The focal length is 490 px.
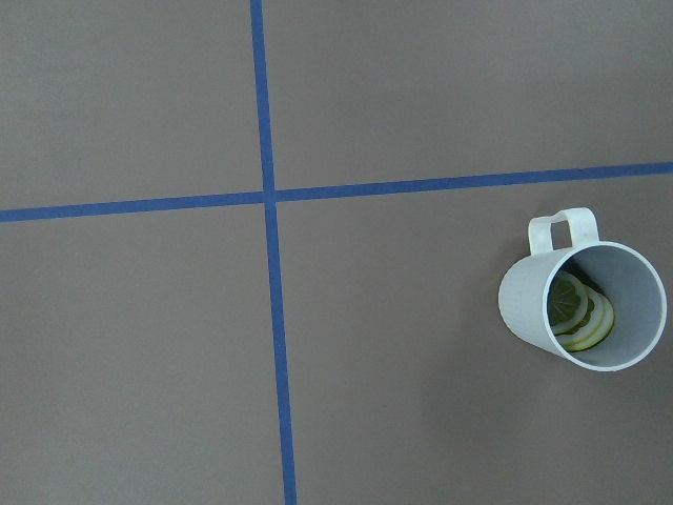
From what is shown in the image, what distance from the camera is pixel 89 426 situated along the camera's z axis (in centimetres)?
40.1

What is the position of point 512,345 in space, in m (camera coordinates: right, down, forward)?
(0.146, 0.075, 0.408)

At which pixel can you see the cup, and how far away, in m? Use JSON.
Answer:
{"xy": [526, 306], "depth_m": 0.347}

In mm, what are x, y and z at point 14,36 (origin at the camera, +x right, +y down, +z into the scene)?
(-279, -189, 419)

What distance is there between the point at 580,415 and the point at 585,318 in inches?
3.77

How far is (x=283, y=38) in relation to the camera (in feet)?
1.379

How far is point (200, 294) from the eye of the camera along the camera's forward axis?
0.408 meters

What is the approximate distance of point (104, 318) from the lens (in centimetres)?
40.6

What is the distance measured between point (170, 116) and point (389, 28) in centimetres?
20.2

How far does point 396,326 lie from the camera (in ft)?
1.337

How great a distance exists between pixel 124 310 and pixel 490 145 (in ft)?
1.108

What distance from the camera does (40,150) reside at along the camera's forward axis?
41.4cm

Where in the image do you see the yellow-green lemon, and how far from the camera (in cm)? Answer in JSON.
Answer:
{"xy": [577, 310], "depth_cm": 36.9}

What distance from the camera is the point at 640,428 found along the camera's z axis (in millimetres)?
404

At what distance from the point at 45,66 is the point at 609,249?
47.0 centimetres

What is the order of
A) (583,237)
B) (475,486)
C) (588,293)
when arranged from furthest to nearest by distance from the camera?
(475,486), (588,293), (583,237)

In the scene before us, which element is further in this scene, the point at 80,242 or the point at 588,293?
the point at 80,242

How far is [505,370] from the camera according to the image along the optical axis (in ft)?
1.333

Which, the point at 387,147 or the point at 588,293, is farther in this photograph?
the point at 387,147
